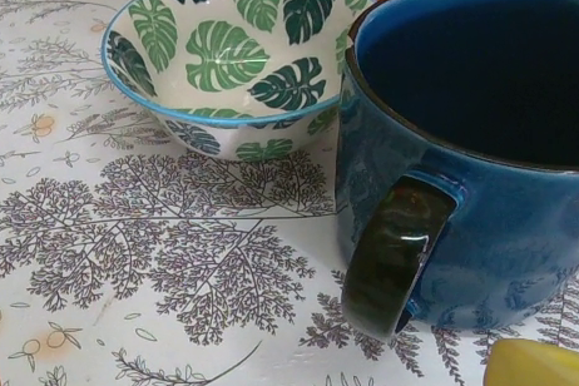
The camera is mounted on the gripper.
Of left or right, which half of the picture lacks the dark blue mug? Left
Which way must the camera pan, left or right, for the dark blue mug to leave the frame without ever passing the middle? Left
